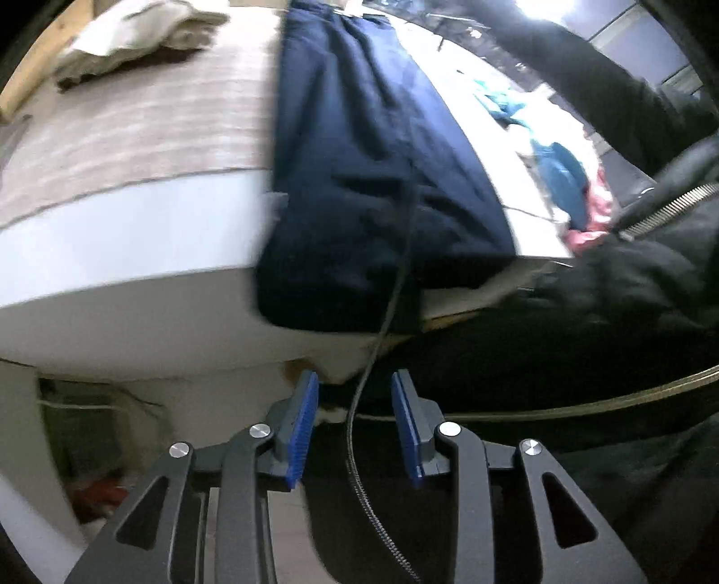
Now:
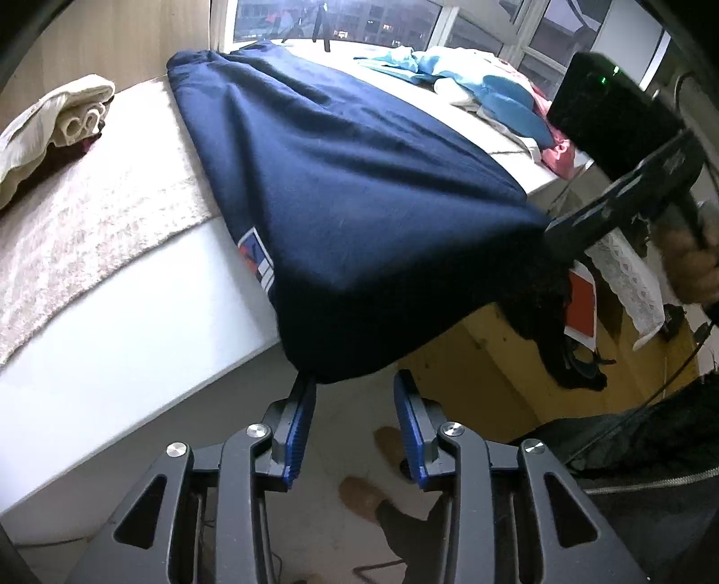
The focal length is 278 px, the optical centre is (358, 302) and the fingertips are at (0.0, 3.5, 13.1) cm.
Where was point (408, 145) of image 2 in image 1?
[427, 175]
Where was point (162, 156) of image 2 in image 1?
[249, 99]
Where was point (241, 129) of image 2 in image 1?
[312, 104]
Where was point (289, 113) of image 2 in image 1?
[356, 107]
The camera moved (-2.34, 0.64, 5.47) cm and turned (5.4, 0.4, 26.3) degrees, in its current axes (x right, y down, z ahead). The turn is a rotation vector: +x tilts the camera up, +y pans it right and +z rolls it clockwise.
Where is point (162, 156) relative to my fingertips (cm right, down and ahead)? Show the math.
Match in image 1: (249, 99)
Lens distortion: large, but it has little effect on this depth
Corrected for the turn = (249, 99) rotated by (-5.4, -0.4, -26.3) degrees = (183, 200)
Parallax in y = 200 - 156 = 44 px
Pixels from centre = 200 - 302 = -102 px
Depth = (focal length * move down - pixels from centre * move ahead) / parallax = (278 * 0.64 - (-102) * 5.47) / 44 = (177.92 - (-557.94)) / 44 = 735.86 / 44 = 16.7 cm
Right of the camera ≈ -16.6 cm
Down from the camera ≈ -12.3 cm
From the fingertips = (right, down, depth) - fingertips = (-16.6, -12.3, 16.7) - (0.0, 3.5, 13.1) = (-16.6, -15.8, 3.6) cm
Between the fingers? no
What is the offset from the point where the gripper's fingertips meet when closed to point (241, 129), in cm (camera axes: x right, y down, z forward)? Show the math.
Match in image 1: (312, 104)
Lens distortion: large, but it has little effect on this depth
Corrected for the turn = (312, 104) rotated by (-5.4, -0.4, -26.3) degrees = (240, 178)
Parallax in y = 178 - 129 = 49 px
Pixels from centre = 178 - 302 = -124 px
Depth = (focal length * move down - pixels from centre * move ahead) / parallax = (278 * 0.64 - (-124) * 5.47) / 49 = (177.92 - (-678.28)) / 49 = 856.2 / 49 = 17.5 cm
Right of the camera ≈ -9.3 cm
Down from the camera ≈ -13.8 cm
From the fingertips = (right, down, depth) - fingertips = (-9.3, -13.8, 17.5) - (0.0, 3.5, 13.1) = (-9.3, -17.3, 4.4) cm
Between the fingers? no
